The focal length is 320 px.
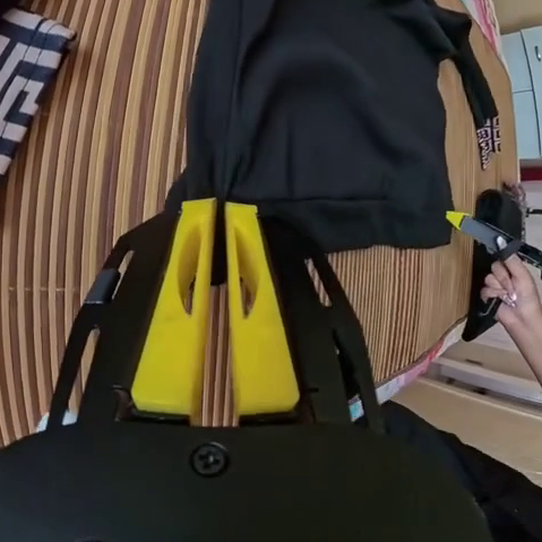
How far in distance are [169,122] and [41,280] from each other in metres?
0.111

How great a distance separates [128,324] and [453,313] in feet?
2.139

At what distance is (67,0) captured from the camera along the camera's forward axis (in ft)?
0.341

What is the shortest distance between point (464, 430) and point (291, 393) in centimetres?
182.7

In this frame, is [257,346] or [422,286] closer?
[257,346]

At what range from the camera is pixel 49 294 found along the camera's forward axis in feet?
0.446

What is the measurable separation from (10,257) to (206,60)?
6.01 inches

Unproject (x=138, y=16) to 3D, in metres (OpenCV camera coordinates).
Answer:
(-0.073, -0.144, 0.132)

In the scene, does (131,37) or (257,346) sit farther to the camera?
(131,37)

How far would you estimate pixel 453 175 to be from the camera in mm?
495

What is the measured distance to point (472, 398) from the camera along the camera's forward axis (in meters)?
1.565

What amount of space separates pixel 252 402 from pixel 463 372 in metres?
2.192

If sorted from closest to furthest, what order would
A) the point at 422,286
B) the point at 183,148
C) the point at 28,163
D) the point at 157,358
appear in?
1. the point at 157,358
2. the point at 28,163
3. the point at 183,148
4. the point at 422,286

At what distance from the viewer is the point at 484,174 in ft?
2.175

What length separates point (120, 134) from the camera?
0.144 metres

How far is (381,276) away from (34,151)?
33.9 cm

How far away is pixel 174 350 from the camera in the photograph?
73mm

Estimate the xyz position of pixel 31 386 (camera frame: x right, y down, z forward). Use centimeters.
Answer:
(-12.4, 6.9, 13.7)

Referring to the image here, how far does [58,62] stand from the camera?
0.344ft

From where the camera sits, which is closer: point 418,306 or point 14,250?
point 14,250

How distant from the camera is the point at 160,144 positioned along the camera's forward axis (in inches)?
6.29

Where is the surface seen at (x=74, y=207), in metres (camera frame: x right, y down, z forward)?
(-0.098, -0.029, 0.136)

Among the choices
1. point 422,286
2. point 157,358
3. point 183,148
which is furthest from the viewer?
point 422,286
